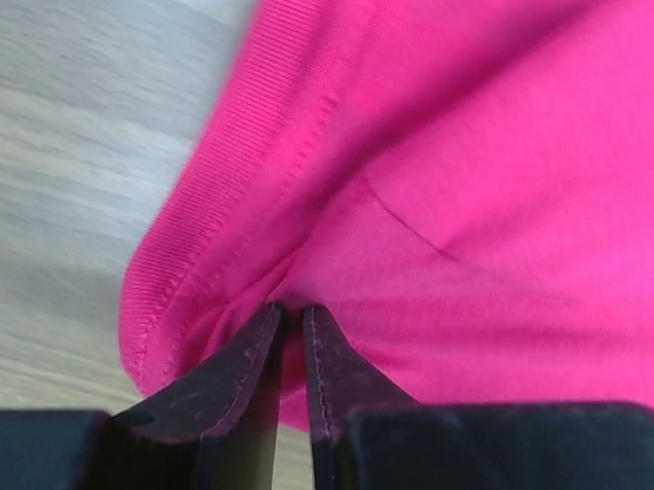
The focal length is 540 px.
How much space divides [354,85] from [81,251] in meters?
0.086

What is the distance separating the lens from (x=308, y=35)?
123 millimetres

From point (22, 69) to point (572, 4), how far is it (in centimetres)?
13.0

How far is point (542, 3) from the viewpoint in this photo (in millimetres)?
122

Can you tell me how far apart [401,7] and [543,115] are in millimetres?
41

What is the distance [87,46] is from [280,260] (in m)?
0.070

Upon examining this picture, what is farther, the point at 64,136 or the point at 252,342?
the point at 64,136

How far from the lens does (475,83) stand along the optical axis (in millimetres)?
127

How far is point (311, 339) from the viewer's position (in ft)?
0.387

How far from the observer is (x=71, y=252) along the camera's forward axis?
14.7 cm

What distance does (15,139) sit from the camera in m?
0.136

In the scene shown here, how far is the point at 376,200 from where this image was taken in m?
0.132

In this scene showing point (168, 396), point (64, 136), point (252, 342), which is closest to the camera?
point (168, 396)

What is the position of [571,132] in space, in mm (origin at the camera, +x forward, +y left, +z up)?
(127, -57, 26)

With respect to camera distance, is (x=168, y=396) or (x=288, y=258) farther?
(x=288, y=258)

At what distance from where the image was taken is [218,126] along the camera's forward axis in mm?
134

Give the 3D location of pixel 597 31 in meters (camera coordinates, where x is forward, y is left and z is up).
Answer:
(0.121, -0.060, 0.047)

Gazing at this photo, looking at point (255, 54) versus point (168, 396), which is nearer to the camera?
point (168, 396)

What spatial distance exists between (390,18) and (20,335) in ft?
0.442

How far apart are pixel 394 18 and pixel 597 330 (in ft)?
0.316

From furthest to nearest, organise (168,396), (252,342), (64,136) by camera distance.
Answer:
(64,136) → (252,342) → (168,396)

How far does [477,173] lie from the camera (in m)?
0.128

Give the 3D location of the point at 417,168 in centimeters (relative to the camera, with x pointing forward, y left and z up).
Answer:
(12.9, -2.1, 1.8)
